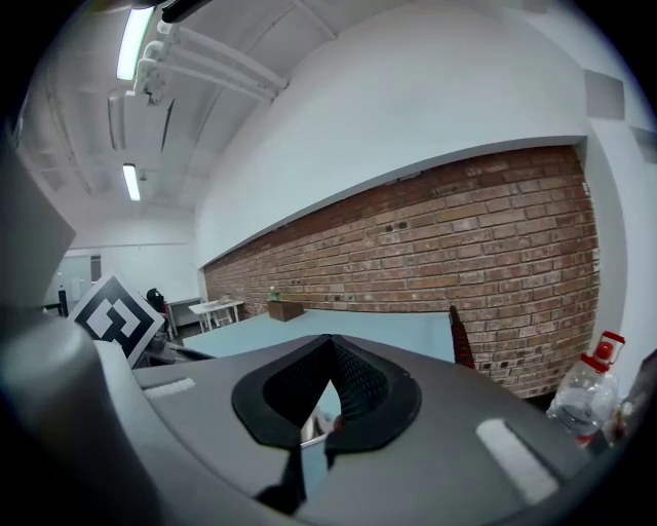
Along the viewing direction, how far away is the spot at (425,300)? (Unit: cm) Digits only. 66.5
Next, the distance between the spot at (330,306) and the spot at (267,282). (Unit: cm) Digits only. 74.9
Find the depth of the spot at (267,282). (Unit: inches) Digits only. 56.2
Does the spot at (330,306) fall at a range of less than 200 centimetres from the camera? Yes.
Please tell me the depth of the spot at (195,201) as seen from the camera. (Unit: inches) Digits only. 124.0
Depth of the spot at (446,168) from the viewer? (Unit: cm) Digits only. 55.5
